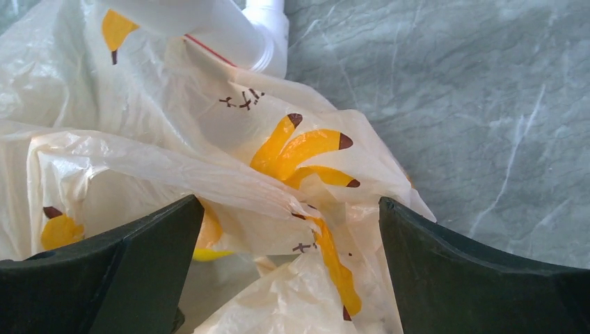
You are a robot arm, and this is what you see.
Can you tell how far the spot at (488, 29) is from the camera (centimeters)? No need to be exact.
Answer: 19
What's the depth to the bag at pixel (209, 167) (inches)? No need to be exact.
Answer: 6
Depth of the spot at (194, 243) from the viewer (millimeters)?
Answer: 139
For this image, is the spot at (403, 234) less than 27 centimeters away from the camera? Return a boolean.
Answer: True
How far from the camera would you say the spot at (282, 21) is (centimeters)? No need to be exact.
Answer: 19
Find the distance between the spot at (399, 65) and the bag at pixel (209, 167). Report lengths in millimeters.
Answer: 141
